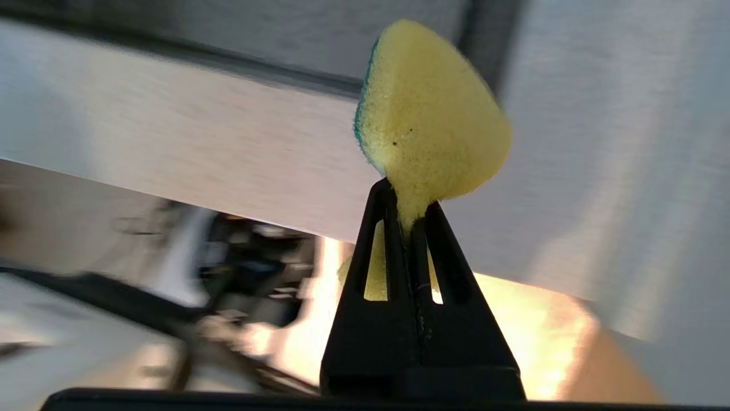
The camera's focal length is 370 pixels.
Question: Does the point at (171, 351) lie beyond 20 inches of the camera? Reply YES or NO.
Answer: NO

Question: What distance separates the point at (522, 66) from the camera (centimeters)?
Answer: 26.1 centimeters

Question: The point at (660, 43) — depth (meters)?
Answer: 0.249 meters

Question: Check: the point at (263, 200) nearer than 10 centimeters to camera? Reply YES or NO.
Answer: NO

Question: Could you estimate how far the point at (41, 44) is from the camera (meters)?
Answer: 0.260 meters

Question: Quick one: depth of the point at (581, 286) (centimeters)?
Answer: 27.5 centimeters

